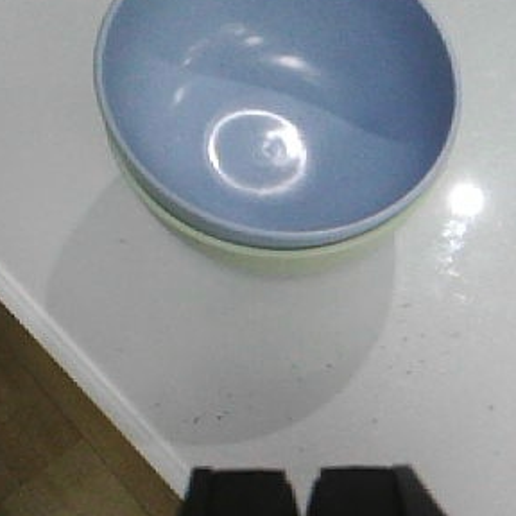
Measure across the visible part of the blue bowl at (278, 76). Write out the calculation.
True span ≈ 13.3 cm
Opposite edges: (97, 88), (454, 88)
Span in pixels = 454 - 97 = 357 px
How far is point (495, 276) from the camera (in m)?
0.37
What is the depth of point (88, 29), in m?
0.42
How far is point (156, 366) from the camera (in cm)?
35.1
